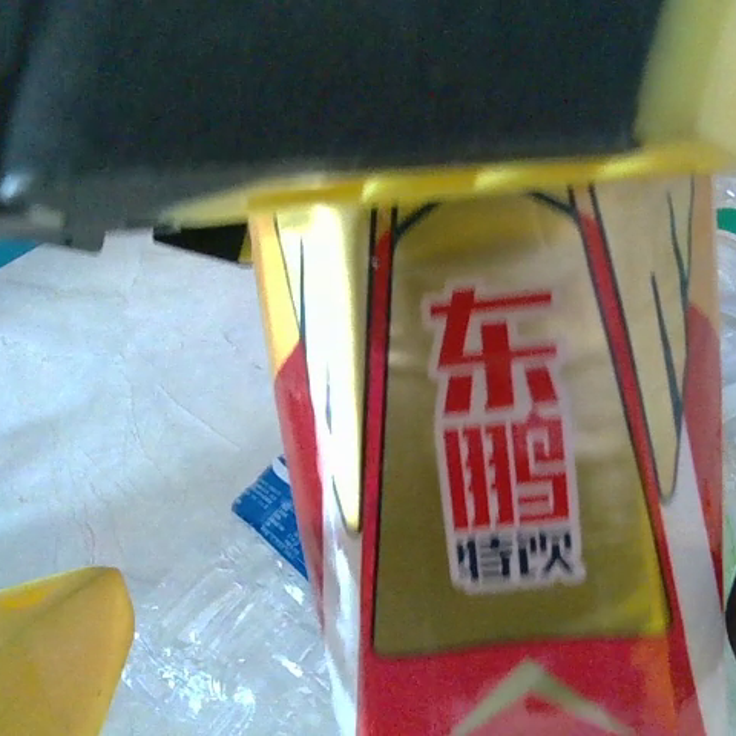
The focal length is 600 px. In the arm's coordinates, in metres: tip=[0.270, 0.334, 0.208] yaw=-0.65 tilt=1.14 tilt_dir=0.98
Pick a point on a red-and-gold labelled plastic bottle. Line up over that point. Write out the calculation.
Red-and-gold labelled plastic bottle: at (505, 459)
Going straight down, the gripper lands at: (430, 597)
Offset right in the image ≈ 0.013 m
Offset up in the image ≈ 0.004 m
Image right, in the arm's axes = (cos(yaw), sin(yaw)) = (cos(-0.65), sin(-0.65)) = (0.796, -0.605)
Image up, in the arm's axes = (-sin(yaw), cos(yaw)) = (0.605, 0.796)
Move = offset right · image right + offset up · image up = 0.013 · (0.796, -0.605) + 0.004 · (0.605, 0.796) = (0.013, -0.005) m
Goal = tip + move = (0.270, 0.334) + (0.013, -0.005) = (0.283, 0.329) m
Length of the move = √(0.013² + (-0.005)²) = 0.014 m
Lined up already (within 0.02 m)? 0.014 < 0.02, so yes
